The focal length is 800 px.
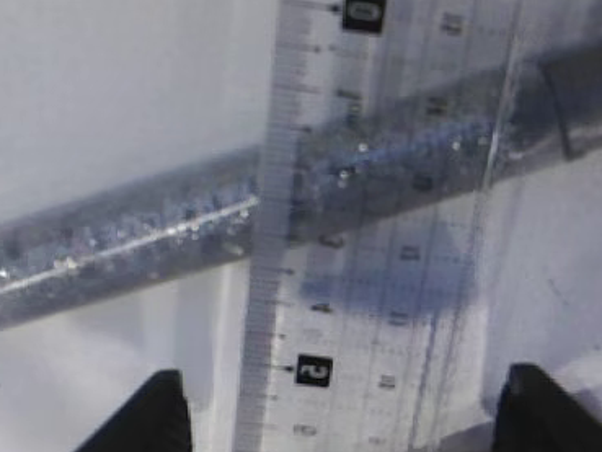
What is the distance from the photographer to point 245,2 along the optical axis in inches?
4.31

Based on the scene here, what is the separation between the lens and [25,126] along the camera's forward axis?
0.119 meters

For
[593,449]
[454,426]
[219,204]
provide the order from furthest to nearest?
[454,426] > [219,204] > [593,449]

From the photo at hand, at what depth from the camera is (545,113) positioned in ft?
0.333

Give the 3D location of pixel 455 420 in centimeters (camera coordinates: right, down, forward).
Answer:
(2.6, 3.2, 13.3)

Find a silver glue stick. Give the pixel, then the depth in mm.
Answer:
(359, 173), 106 mm

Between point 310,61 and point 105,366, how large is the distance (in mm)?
64

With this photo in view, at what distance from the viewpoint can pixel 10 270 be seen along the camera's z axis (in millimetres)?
118

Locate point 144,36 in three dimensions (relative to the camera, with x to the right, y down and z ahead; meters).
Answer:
(-0.022, -0.026, 0.113)

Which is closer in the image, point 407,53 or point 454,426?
point 407,53

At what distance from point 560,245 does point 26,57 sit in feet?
0.270

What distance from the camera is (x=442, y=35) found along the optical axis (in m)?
0.100

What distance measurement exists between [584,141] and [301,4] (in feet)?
0.133

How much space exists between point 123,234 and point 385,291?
3.8cm

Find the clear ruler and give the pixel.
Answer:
[376, 271]

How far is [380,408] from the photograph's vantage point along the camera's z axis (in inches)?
4.62

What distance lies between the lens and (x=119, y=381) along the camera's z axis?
135mm

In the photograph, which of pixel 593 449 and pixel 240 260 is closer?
pixel 593 449

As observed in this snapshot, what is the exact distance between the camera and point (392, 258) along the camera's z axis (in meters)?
0.110
